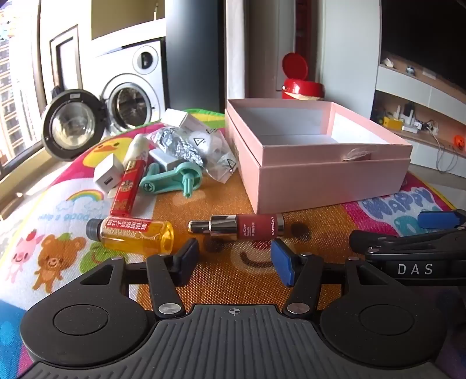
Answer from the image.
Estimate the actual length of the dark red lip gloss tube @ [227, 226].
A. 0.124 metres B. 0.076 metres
B.
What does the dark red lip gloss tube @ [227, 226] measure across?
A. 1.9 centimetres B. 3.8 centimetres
A.
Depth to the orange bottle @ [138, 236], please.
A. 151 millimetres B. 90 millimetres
A.
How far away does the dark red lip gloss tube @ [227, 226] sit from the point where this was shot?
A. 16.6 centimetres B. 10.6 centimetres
A.
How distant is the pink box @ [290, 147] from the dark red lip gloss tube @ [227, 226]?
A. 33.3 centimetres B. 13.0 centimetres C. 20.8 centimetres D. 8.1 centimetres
D.
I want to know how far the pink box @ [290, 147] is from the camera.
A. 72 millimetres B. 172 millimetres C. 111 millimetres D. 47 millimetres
B.
